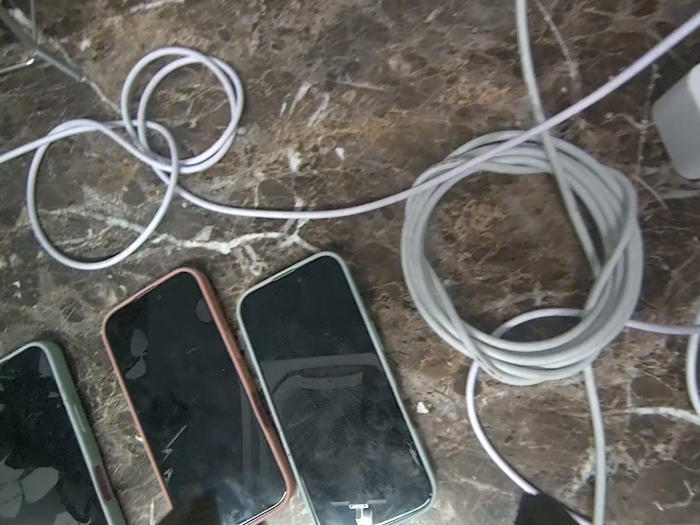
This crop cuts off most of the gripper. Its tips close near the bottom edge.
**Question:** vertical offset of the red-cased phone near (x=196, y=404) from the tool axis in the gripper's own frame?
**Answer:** 0.081 meters down.

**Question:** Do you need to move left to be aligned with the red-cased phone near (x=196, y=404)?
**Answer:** Yes.

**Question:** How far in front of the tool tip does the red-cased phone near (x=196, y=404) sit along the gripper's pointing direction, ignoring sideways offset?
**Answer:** Approximately 0.121 meters.

